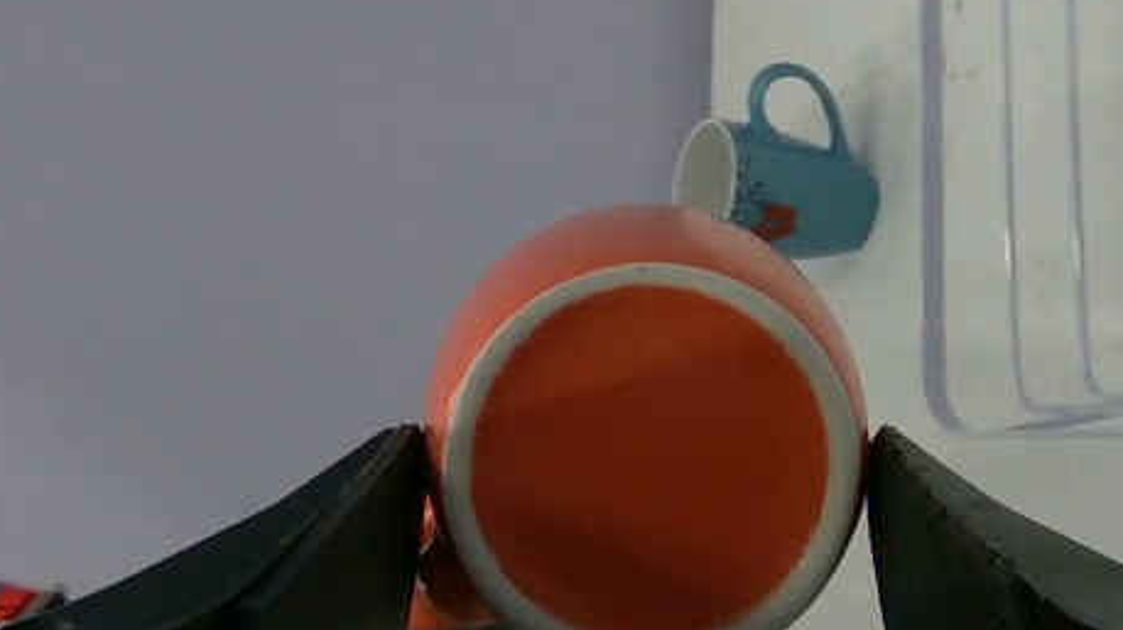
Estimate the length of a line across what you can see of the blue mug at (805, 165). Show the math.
True size ≈ 11.1 cm
Edges: (706, 120), (878, 198)
Apparent size = sqrt((878 - 706)^2 + (198 - 120)^2) = 189 px
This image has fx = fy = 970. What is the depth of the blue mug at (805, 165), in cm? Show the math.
Depth = focal length * true size / apparent size = 970 * 11.1 / 189 = 57.0 cm
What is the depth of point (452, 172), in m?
0.756
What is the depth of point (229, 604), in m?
0.080
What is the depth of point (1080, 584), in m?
0.084
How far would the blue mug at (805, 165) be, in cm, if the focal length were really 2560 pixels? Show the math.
Depth = focal length * true size / apparent size = 2560 * 11.1 / 189 = 150.3 cm
